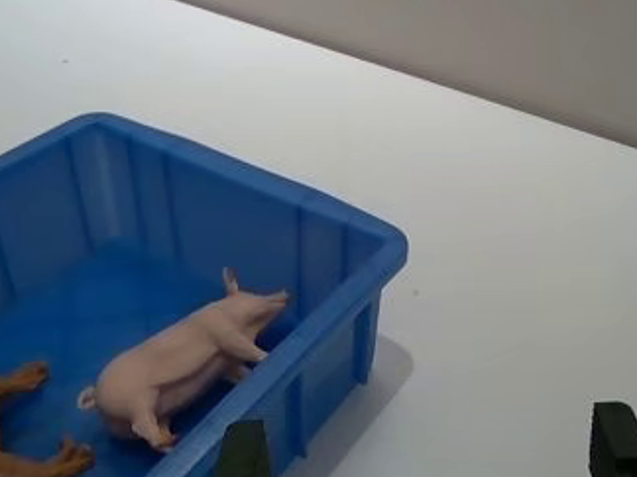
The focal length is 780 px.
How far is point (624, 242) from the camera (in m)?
0.446
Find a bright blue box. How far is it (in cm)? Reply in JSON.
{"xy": [93, 234], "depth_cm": 38.7}
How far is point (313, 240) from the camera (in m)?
0.336
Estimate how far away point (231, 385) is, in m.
0.332
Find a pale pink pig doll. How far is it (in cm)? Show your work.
Location: (156, 377)
Edges: (113, 431), (255, 295)
Apparent span = √((255 - 113)² + (431 - 295)²) = 197 px
True span ≈ 8.0 cm
Distance from the camera = focal length · true span / apparent span = 780 · 8.0 / 197 = 31.7 cm
